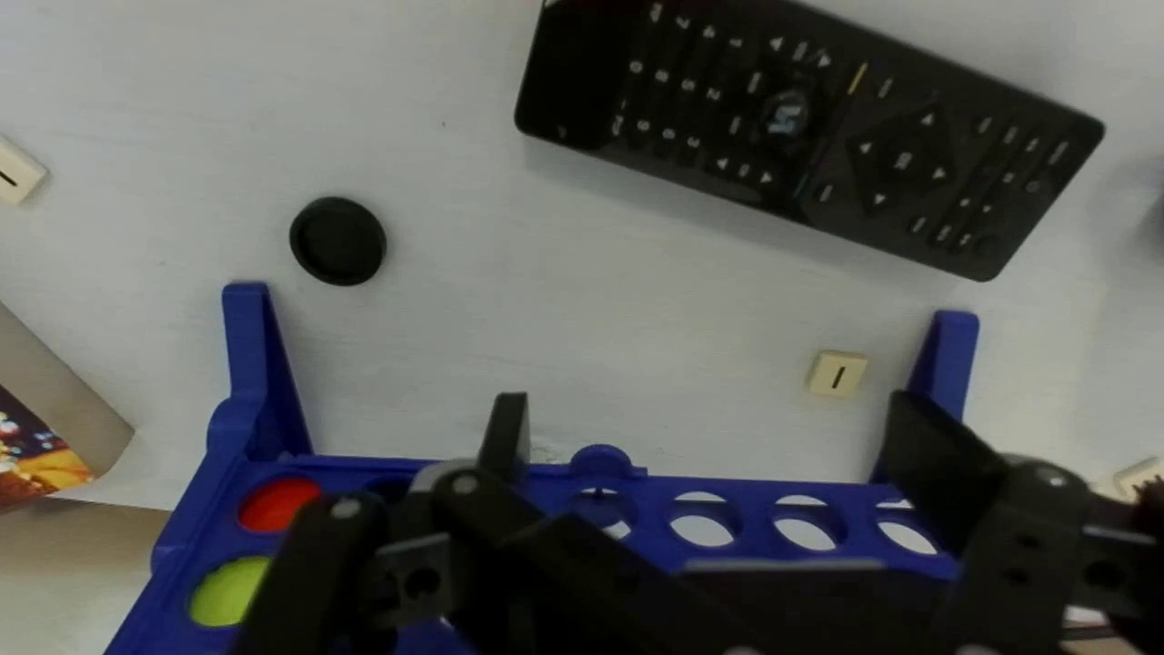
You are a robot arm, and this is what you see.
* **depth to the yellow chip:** 19.2 centimeters
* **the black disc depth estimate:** 23.5 centimeters
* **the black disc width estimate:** 3.2 centimeters
